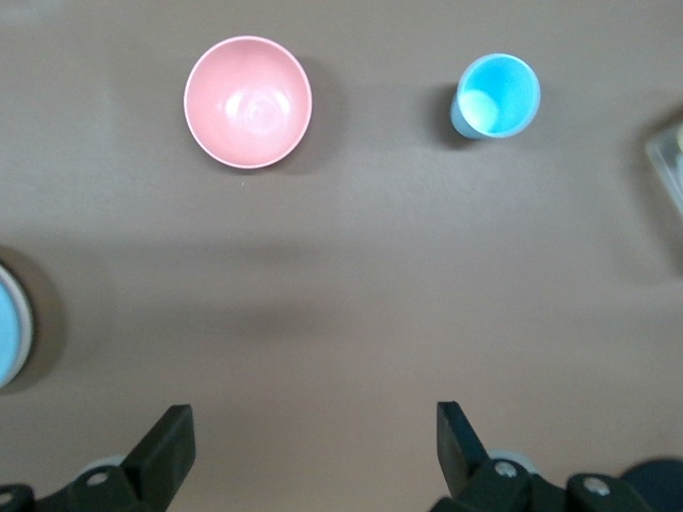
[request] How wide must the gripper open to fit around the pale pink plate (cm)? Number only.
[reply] 13.2
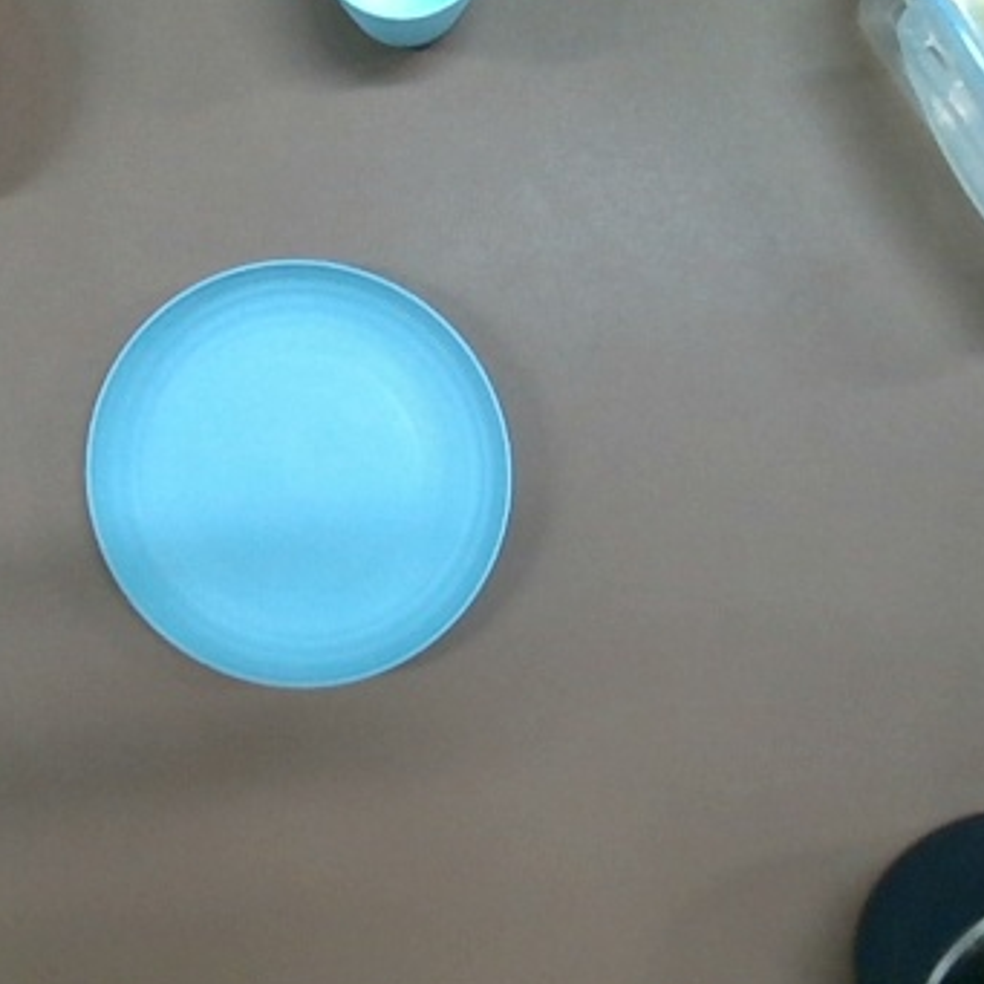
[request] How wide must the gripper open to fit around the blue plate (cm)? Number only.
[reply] 20.0
